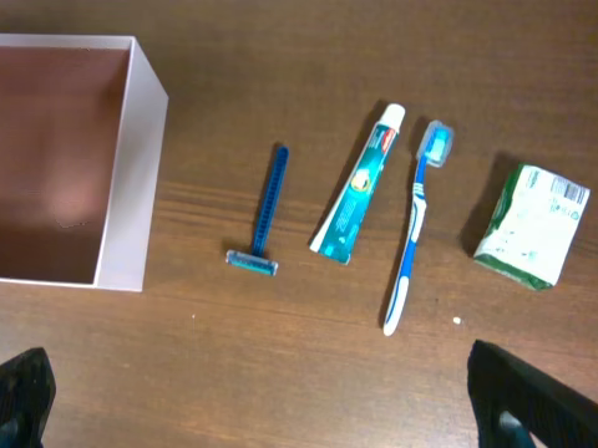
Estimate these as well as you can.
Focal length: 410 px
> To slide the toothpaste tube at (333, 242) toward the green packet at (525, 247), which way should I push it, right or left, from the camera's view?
right
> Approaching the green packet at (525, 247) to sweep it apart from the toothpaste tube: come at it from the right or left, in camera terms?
left
